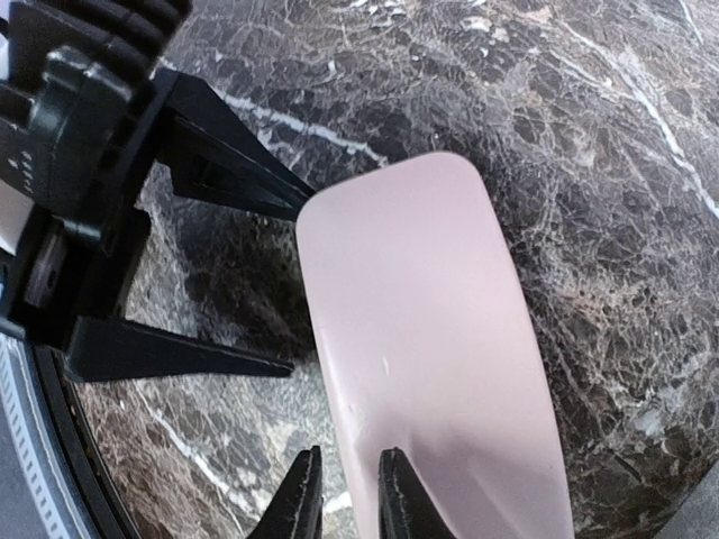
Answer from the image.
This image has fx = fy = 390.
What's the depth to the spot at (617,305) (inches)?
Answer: Estimated at 4.8 in.
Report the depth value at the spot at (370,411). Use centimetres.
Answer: Its depth is about 11.4 cm.
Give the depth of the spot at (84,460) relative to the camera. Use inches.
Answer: It's 7.5 in away.
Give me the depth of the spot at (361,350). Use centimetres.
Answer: Depth: 12.0 cm.
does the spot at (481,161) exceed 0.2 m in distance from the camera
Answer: no
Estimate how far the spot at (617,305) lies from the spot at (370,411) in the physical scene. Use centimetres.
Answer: The distance is about 10.0 cm.
